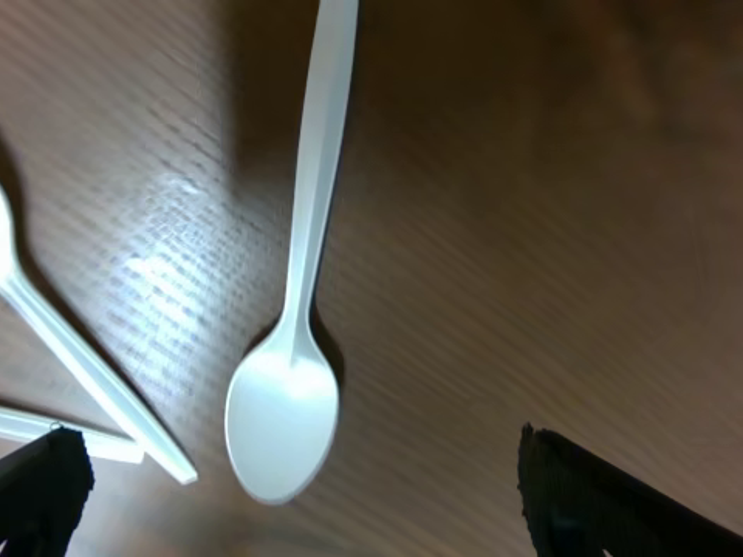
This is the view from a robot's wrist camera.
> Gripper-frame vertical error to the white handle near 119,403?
4.7 cm down.
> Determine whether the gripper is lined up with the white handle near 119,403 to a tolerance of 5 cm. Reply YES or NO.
NO.
